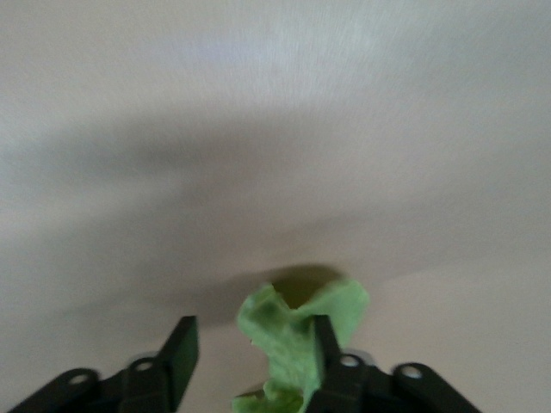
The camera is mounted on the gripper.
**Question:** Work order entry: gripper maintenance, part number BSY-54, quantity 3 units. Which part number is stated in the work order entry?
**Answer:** BSY-54

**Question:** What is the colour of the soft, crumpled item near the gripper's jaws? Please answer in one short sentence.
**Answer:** The crumpled item is light green.

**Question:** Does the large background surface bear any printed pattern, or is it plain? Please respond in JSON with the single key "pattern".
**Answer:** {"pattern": "plain"}

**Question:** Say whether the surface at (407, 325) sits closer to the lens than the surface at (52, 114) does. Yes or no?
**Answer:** No.

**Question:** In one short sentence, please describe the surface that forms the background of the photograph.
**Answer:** The background is a smooth, pale surface with soft shadows and faint reflections.

